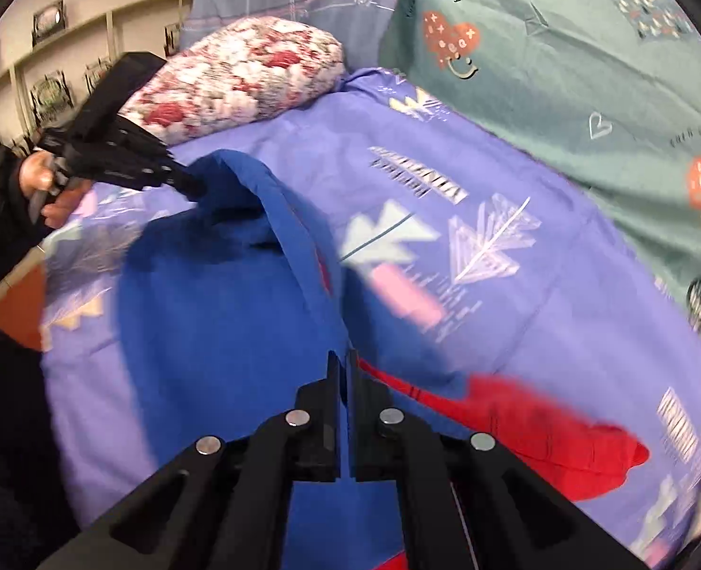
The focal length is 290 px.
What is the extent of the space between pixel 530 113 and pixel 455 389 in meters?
0.491

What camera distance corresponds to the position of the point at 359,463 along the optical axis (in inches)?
2.62

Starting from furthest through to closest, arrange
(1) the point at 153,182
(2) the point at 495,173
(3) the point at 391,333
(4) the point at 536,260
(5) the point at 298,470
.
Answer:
(2) the point at 495,173, (4) the point at 536,260, (3) the point at 391,333, (1) the point at 153,182, (5) the point at 298,470

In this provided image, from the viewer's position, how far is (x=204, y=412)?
199mm

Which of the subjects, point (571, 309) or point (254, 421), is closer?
point (254, 421)

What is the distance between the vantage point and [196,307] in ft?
0.822

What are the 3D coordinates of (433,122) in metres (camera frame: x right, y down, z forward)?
(0.161, -0.313, 0.487)

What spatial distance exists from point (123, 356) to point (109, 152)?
0.187 m

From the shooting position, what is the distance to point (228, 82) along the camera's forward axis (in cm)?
45.1

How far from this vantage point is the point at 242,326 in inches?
9.63

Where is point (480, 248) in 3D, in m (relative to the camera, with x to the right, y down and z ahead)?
(0.160, -0.045, 0.334)

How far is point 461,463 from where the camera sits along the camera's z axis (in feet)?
0.218

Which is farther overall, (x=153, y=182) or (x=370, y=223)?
(x=370, y=223)

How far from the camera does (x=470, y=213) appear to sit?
0.361 metres

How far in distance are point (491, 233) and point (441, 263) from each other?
91 millimetres

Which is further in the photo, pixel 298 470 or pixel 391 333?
pixel 391 333

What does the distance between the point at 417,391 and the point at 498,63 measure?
0.557 metres

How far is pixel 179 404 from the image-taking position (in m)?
0.197

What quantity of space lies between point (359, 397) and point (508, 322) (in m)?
0.252

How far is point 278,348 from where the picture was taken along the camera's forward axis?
23.6 centimetres

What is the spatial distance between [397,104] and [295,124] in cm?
21.2

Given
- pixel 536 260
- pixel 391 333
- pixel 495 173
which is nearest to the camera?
pixel 391 333

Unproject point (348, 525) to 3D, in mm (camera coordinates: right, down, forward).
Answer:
(0, 168, 154)
